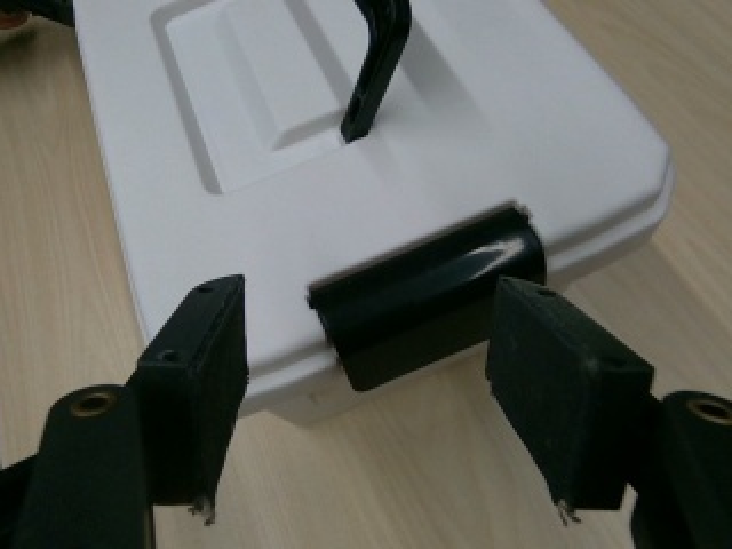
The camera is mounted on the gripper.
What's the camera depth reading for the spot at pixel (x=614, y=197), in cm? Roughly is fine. 16 cm.
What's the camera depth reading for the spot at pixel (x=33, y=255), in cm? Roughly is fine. 33 cm.
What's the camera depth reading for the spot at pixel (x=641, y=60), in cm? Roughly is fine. 36 cm.
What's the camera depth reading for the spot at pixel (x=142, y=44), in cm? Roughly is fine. 20 cm.
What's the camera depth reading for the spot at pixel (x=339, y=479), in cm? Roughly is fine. 26 cm.
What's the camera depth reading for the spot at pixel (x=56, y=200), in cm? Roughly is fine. 35 cm.
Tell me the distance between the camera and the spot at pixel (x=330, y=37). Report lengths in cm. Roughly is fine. 19 cm.
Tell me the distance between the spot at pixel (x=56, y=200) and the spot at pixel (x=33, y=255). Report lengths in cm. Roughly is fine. 5 cm.
